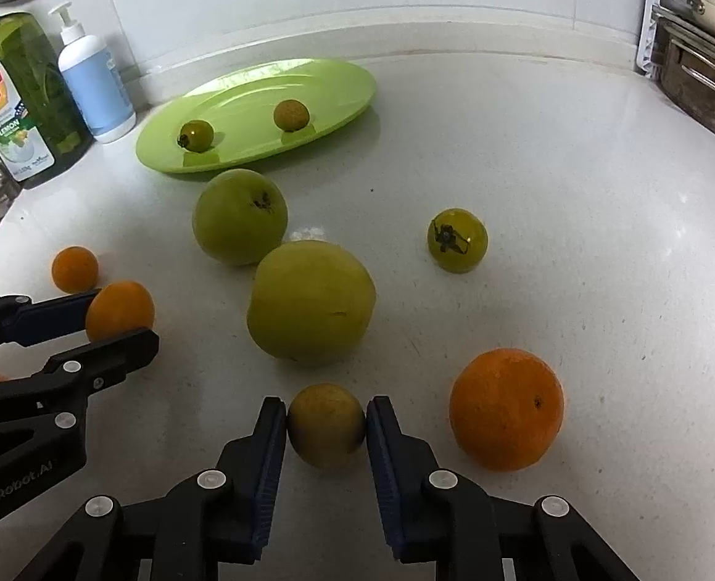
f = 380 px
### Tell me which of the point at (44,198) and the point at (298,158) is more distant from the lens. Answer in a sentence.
Out of the point at (44,198) and the point at (298,158), the one further from the camera is the point at (44,198).

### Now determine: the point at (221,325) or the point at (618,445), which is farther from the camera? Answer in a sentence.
Looking at the point at (221,325) and the point at (618,445), the one further back is the point at (221,325).

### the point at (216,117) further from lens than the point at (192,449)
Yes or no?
yes

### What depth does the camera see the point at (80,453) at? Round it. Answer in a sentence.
The estimated depth of the point at (80,453) from the camera is 8 cm.

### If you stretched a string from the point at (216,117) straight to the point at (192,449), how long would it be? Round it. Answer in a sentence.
In the real scene, the point at (216,117) and the point at (192,449) are separated by 31 cm, point to point.

